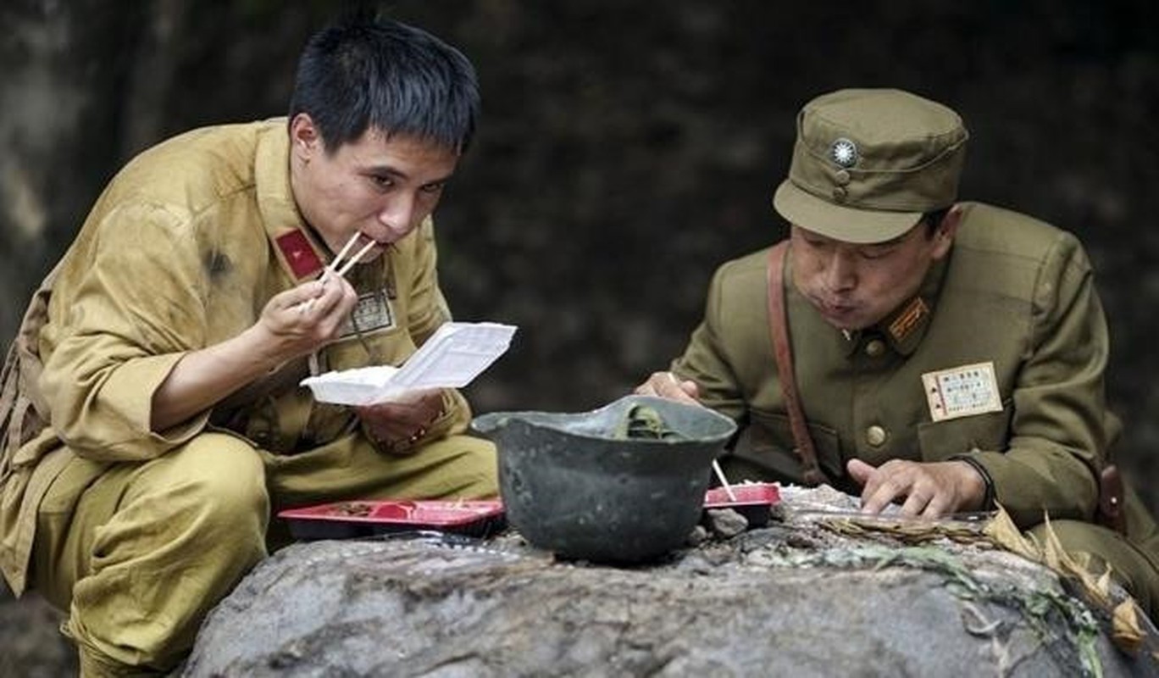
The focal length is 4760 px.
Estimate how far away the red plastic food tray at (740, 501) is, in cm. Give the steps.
Edge pixels: (703, 504), (778, 504)
Real size ≈ 15.5 cm
Apparent size = 778 - 703 = 75 px
Depth = focal length · real size / apparent size = 4760 · 15.5 / 75 = 983.7 cm
